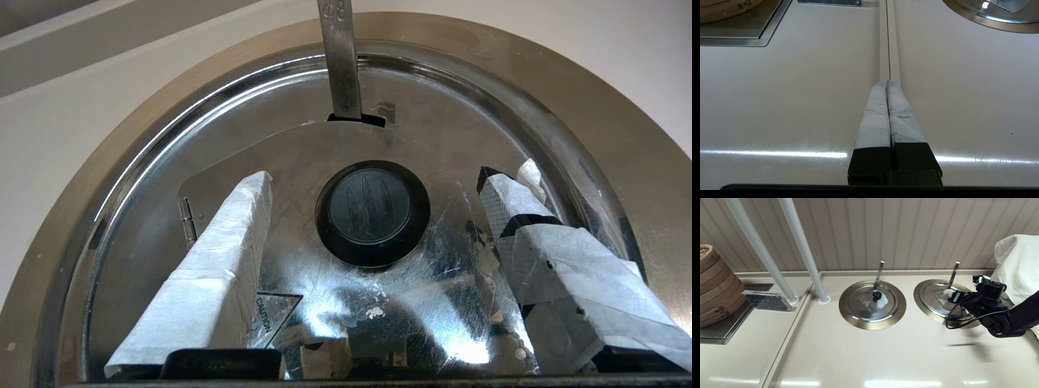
The estimated distance from the stainless lid @ (433,135) to the ladle handle @ (340,59) is 56 mm.
The photo places the stainless lid @ (433,135) at a depth of 166 mm.
As far as I can tell, the spot at pixel (372,336) is 116 mm from the camera.
From the lens, the ladle handle @ (340,59) is about 164 mm away.
In terms of distance to the camera, between the spot at pixel (190,189) and the spot at pixel (387,291) the larger belongs to the spot at pixel (190,189).
In camera coordinates, the spot at pixel (125,273) has a depth of 170 mm.
From the lens, the spot at pixel (631,117) is about 144 mm away.
Looking through the camera, the spot at pixel (436,91) is about 176 mm away.
